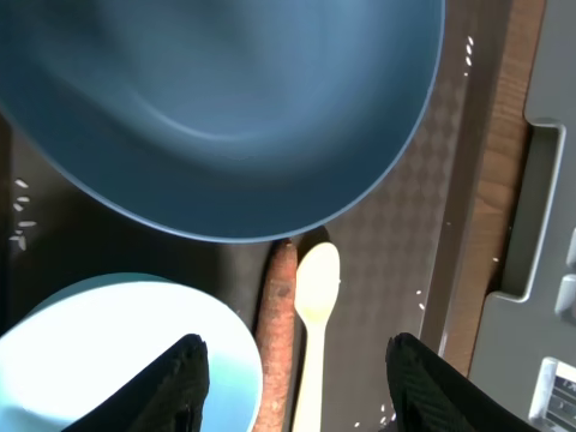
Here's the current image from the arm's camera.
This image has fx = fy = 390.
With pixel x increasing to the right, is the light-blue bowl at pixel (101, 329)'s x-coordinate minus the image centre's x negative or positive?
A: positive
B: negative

B

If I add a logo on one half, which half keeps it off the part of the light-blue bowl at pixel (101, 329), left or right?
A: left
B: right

B

